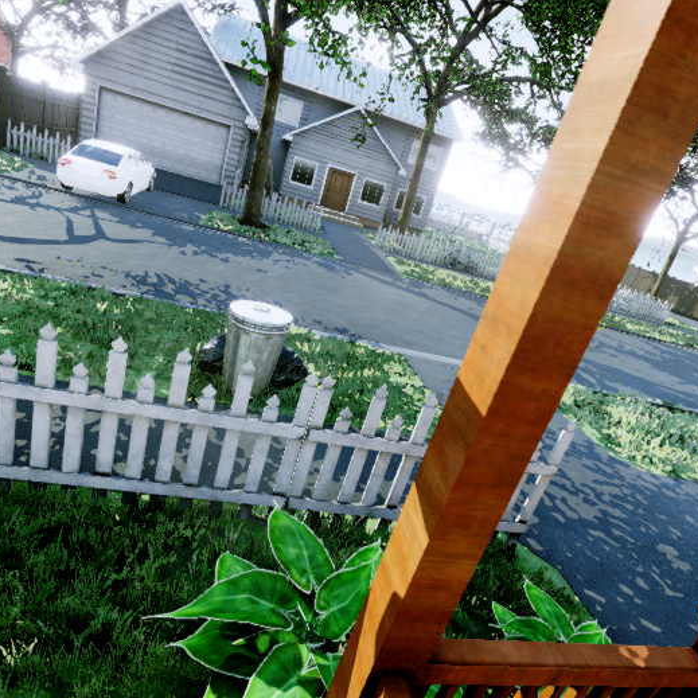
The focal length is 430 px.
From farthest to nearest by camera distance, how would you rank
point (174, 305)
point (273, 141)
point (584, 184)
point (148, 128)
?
point (273, 141) → point (148, 128) → point (174, 305) → point (584, 184)

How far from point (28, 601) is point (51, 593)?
22 cm

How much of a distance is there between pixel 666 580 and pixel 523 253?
4519 millimetres

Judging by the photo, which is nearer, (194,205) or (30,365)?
(30,365)

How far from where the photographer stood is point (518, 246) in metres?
0.75

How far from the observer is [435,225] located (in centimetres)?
4008

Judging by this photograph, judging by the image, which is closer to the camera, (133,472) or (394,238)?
(133,472)

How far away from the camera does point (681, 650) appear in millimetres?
1358

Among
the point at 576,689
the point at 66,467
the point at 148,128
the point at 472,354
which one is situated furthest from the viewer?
the point at 148,128

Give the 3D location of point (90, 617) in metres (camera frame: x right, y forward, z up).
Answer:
(-1.27, 2.17, -1.31)

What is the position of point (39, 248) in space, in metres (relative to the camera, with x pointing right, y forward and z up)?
(-5.33, 7.17, 1.76)

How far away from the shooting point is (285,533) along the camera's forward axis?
235cm

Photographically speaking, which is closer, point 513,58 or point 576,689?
point 576,689

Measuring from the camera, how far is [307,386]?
276cm

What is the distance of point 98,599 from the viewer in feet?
7.29

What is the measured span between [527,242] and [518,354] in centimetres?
19

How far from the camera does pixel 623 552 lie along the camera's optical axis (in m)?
4.11

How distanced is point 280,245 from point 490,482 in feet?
43.6

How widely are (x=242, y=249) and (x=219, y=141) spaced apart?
8616 millimetres

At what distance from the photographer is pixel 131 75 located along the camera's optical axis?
15.6 meters

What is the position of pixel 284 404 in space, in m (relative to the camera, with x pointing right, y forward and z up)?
(-0.70, 4.69, -0.57)

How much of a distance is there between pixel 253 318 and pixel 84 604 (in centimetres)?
249

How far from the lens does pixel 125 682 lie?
196 cm
